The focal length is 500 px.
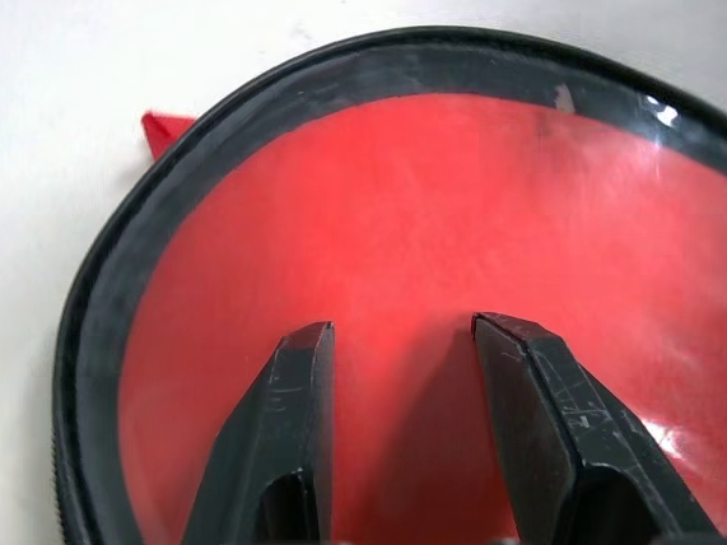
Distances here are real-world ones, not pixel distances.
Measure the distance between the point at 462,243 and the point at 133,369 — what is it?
7.4cm

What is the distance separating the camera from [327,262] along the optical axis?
0.109m

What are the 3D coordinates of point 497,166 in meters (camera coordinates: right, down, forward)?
(0.033, -0.026, 0.123)

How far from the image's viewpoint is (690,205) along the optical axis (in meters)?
0.121

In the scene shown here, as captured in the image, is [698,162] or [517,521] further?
[698,162]

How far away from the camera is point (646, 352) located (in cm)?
10.5

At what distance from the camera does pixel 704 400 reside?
10.1 centimetres

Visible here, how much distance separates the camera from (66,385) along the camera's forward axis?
90 millimetres

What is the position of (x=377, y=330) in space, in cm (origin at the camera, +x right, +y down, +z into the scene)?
(0.3, 1.2, 10.4)

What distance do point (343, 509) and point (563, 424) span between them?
1.80 inches

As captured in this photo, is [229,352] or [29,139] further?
[29,139]

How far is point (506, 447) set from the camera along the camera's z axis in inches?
3.20

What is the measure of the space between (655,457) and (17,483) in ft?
0.389

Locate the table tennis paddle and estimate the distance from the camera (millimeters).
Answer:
[458,264], 111 millimeters

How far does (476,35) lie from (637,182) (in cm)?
5.6

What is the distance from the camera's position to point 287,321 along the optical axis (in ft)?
0.338

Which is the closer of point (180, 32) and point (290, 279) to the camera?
point (290, 279)

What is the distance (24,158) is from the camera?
135 millimetres
